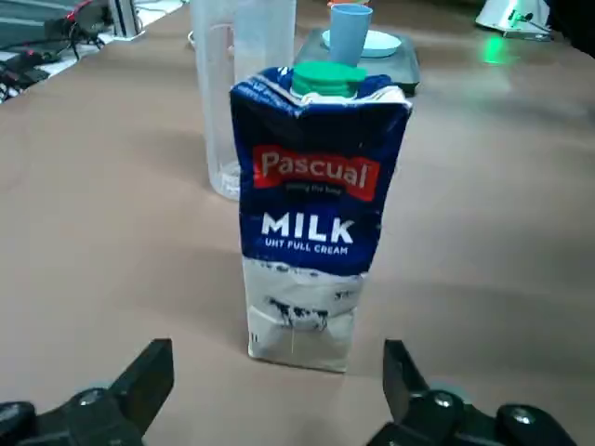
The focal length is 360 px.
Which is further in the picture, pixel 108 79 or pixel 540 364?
pixel 108 79

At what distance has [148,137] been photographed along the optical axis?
49.5 cm

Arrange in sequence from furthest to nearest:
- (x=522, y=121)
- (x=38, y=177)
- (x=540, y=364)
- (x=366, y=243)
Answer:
1. (x=522, y=121)
2. (x=38, y=177)
3. (x=540, y=364)
4. (x=366, y=243)

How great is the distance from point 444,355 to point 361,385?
0.073 metres

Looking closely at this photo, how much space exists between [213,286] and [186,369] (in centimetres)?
7.6

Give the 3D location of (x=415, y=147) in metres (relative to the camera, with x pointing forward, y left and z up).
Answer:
(0.525, -0.169, 0.118)

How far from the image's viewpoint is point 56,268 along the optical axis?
31.5 cm

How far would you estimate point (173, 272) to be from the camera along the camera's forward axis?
32.2 centimetres

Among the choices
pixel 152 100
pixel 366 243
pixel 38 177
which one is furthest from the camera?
pixel 152 100

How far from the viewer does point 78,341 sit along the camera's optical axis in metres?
0.267

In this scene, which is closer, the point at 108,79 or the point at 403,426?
the point at 403,426

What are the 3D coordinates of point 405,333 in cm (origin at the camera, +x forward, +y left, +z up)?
(29.2, -8.7, -8.5)

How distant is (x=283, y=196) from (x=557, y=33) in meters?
1.382

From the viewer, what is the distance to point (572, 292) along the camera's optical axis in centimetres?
33.6

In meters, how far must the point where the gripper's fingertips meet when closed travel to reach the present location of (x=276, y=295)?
0.052

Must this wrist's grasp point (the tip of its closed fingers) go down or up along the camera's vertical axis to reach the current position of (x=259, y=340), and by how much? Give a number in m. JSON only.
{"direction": "down", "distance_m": 0.026}

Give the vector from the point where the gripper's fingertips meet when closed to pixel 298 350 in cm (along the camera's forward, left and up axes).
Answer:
(9.1, -0.8, -3.3)

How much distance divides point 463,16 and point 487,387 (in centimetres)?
138.7

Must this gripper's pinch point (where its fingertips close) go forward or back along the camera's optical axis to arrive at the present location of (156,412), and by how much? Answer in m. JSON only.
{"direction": "back", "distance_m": 0.030}

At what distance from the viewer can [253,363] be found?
264 millimetres

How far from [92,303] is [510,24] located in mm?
1320

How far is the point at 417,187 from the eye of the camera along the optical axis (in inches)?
17.70

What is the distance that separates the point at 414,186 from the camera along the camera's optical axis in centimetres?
44.9

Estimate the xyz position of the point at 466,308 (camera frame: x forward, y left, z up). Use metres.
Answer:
(0.315, -0.147, -0.070)

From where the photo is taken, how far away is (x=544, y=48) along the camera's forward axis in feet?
3.290

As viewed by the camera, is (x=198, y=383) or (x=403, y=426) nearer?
(x=403, y=426)

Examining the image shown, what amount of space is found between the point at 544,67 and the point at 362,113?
99.1cm
